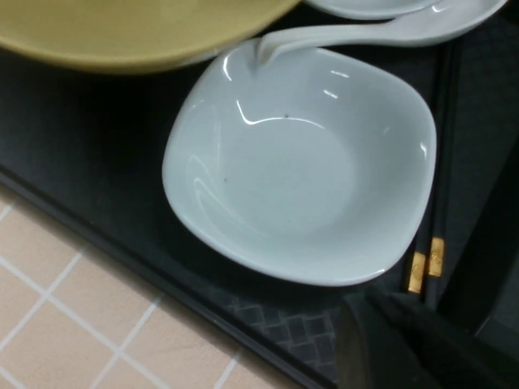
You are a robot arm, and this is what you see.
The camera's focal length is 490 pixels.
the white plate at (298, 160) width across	12.6 cm
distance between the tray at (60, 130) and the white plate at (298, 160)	13.4 cm
